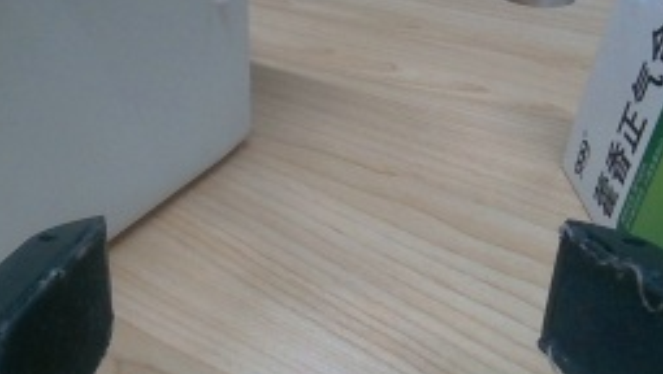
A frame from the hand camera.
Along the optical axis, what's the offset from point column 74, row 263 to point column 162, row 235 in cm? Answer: roughly 12.0 centimetres
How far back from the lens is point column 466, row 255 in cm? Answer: roughly 19.6 centimetres
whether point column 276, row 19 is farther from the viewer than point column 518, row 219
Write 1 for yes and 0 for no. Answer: 1
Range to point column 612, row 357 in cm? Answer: roughly 8.3 centimetres
